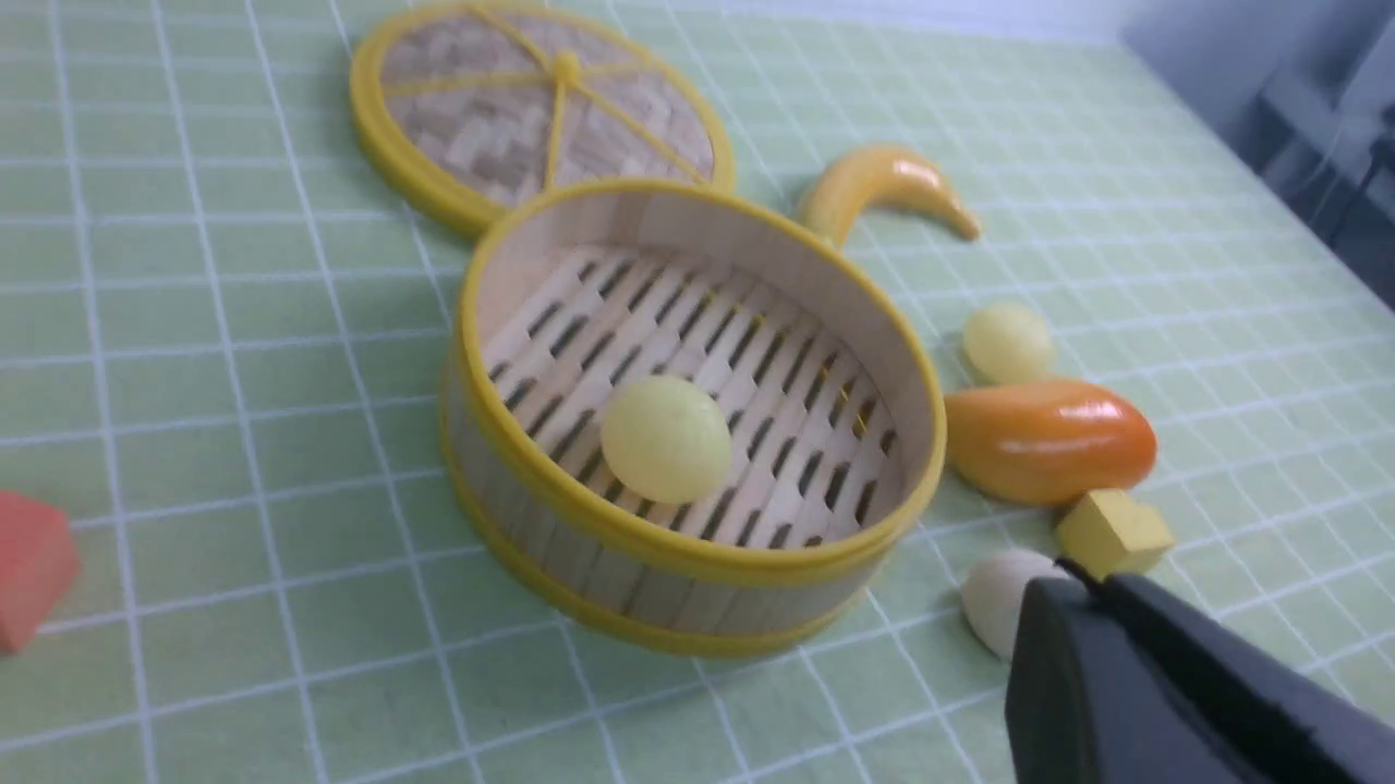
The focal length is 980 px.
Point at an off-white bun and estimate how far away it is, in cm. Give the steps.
Position in the image: (995, 586)
Edge pixels: (977, 635), (1035, 552)
Apparent size = √((1035 − 977)² + (635 − 552)²) = 101 px
Actual size ≈ 4.9 cm
Distance from the camera = focal length × actual size / apparent size = 980 × 4.9 / 101 = 47.5 cm
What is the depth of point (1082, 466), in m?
0.502
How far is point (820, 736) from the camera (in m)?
0.392
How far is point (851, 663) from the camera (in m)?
0.421
